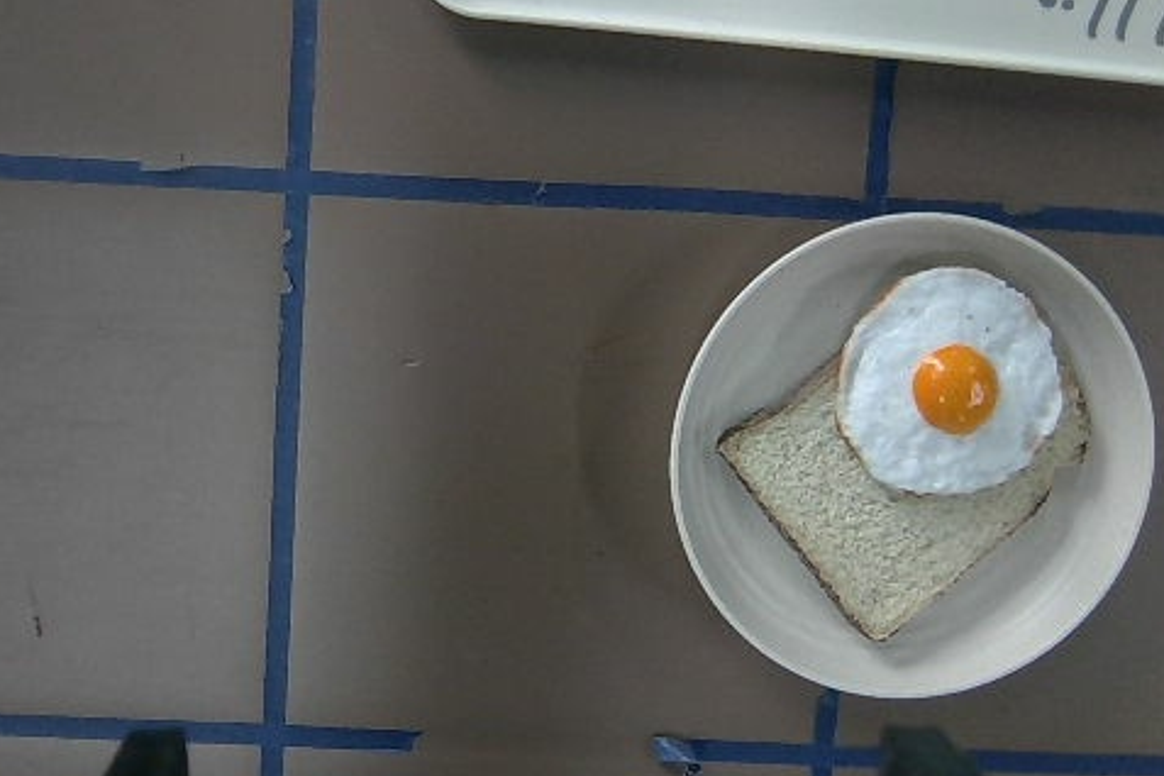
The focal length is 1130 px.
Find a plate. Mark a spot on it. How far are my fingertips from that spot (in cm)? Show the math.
Where the fingertips would meet: at (523, 755), depth: about 16.0 cm
Plate: at (1040, 584), depth: about 47.8 cm
Ahead = object depth - fingertip depth = 47.8 - 16.0 = 31.8 cm
Right of the fingertips: about 24.3 cm
Down from the fingertips: about 4.3 cm
Distance = sqrt(ahead^2 + right^2 + down^2) = sqrt(31.8^2 + 24.3^2 + 4.3^2) = 40.3 cm
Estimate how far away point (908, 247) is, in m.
0.460
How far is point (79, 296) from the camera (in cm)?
47.6
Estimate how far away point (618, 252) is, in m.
0.476
